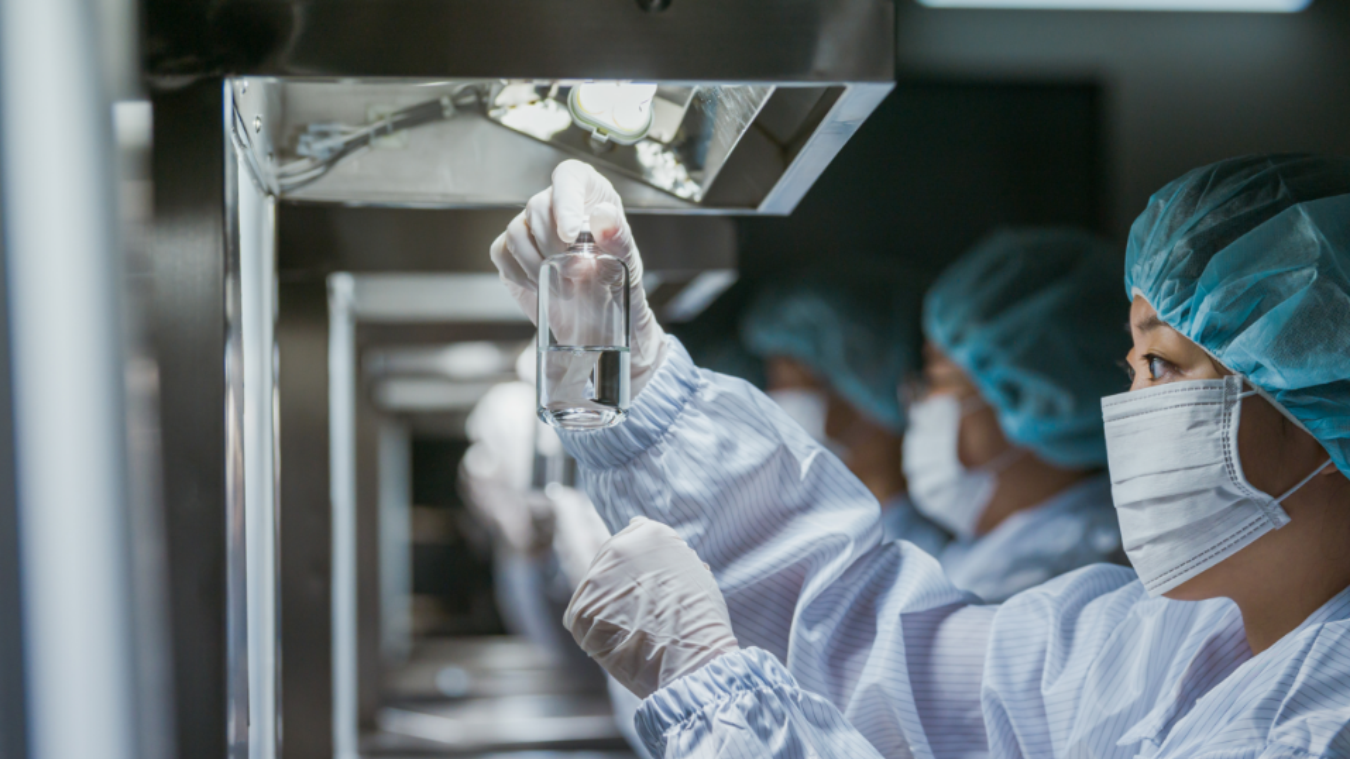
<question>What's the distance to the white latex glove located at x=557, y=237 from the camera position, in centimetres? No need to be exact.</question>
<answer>Its depth is about 89 centimetres.</answer>
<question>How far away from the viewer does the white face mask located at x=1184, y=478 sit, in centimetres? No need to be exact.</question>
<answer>Roughly 94 centimetres.</answer>
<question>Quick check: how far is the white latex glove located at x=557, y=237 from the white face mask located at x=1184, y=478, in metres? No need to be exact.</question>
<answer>That's roughly 0.38 metres.</answer>
